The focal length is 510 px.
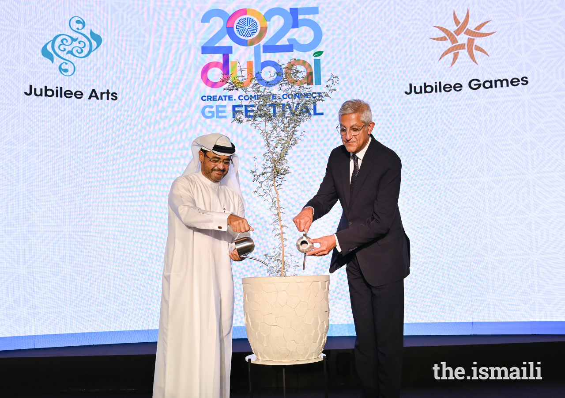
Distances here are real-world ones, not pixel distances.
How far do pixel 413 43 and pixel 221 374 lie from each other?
311 centimetres

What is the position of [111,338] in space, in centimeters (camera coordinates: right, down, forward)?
(-137, 112, 408)

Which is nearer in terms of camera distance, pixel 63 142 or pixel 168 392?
pixel 168 392

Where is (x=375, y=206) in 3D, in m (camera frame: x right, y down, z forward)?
(0.44, 0.04, 2.43)

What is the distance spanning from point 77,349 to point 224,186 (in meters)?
1.93

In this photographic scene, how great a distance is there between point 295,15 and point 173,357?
3016mm

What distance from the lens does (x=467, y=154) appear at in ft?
13.8

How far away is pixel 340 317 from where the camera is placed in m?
4.18

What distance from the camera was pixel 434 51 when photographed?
4344mm

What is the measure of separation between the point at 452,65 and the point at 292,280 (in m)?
2.74

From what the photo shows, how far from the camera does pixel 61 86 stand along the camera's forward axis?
13.7 feet

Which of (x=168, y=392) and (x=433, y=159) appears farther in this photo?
(x=433, y=159)

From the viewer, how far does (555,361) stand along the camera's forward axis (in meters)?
3.61

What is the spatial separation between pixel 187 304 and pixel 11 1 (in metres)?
3.07

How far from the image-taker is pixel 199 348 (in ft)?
8.86

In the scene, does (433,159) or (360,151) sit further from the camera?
(433,159)

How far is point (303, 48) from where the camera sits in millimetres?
4352

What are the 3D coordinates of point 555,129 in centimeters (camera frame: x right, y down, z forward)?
(221, -56, 414)

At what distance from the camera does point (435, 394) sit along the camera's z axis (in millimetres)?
3291

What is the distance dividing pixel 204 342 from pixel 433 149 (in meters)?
2.55

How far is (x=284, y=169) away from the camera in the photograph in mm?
3020
